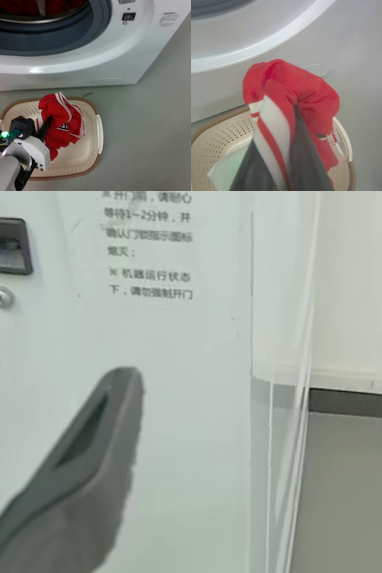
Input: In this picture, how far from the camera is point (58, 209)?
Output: About 22.6 cm
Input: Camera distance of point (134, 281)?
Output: About 21.3 cm
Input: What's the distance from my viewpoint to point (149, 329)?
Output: About 22.3 cm
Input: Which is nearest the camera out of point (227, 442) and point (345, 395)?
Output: Point (227, 442)
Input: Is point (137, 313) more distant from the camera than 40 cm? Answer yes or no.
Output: No
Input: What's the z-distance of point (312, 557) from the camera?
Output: About 71.5 cm
